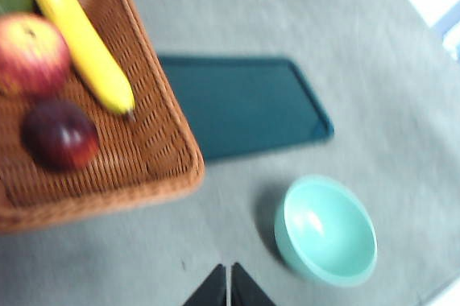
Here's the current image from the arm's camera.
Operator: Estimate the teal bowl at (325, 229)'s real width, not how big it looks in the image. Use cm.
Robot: 12.2 centimeters
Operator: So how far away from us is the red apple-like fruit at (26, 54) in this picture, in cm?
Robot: 30.6 centimeters
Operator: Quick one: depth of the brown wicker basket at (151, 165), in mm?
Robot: 378 millimeters
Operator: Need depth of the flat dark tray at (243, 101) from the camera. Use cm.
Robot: 50.4 centimeters
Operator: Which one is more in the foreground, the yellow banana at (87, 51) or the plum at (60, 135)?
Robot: The plum
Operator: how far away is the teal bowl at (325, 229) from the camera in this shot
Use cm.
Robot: 46.5 centimeters
